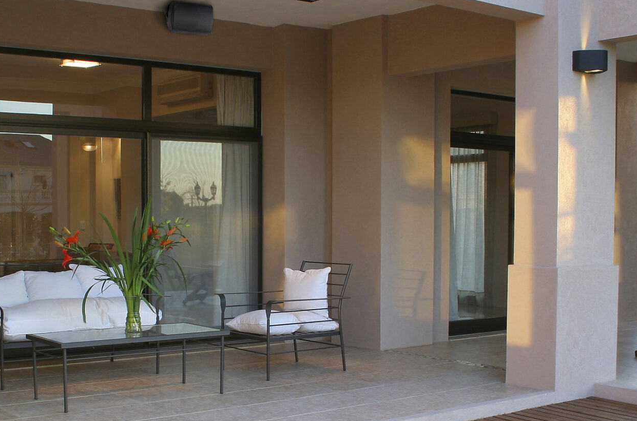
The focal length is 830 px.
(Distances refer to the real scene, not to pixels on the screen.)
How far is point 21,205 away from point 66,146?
2.22 ft

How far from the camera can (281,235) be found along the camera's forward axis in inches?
329

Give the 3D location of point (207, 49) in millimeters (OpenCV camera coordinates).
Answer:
(-1084, -1569, 8011)

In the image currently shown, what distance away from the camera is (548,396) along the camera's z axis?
19.8 feet

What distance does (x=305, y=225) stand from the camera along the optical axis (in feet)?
27.8

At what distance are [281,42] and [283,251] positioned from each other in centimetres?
212

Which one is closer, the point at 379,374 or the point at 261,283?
the point at 379,374

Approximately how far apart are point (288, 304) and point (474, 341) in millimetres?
2255

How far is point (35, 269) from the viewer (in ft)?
23.7

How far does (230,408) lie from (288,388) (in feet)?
2.51

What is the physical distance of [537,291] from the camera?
6232mm

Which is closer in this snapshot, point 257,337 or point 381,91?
point 257,337

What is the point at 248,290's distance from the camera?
864 centimetres

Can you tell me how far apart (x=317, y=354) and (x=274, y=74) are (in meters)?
2.89

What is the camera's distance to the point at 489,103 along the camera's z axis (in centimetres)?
939

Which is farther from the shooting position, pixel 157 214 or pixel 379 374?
pixel 157 214

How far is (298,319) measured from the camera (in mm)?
6859

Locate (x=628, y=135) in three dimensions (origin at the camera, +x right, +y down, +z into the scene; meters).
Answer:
(3.90, -0.95, 10.50)

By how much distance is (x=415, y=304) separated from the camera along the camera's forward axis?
27.0 feet

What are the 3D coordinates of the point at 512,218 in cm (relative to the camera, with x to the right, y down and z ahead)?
(226, 10, 966)

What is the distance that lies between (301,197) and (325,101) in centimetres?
106
